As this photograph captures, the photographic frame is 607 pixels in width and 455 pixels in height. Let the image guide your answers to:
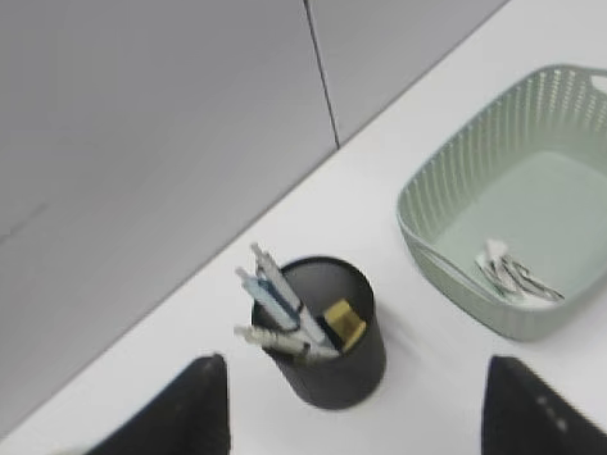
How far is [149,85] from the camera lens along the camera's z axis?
42.1 cm

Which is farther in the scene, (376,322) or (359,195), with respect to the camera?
(359,195)

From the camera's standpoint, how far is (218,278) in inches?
21.85

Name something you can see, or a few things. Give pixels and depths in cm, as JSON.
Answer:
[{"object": "eraser", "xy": [343, 319], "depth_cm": 42.6}]

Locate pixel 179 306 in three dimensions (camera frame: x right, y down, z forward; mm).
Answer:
(-106, 68, 548)

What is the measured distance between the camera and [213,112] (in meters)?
0.474

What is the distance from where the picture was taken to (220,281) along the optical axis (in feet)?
1.817

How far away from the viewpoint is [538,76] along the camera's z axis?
0.486 m

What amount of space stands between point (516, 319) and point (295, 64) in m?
0.261

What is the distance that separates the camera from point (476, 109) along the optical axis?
0.601 meters

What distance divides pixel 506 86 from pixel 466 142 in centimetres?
16.5

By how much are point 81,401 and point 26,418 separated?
4.2 centimetres

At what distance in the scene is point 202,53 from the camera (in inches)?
17.21

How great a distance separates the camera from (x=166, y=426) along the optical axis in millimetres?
91

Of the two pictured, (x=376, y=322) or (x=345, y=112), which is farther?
(x=345, y=112)

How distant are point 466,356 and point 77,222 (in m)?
0.296

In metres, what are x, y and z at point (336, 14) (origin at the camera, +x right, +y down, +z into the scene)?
(0.027, -0.172, 0.510)
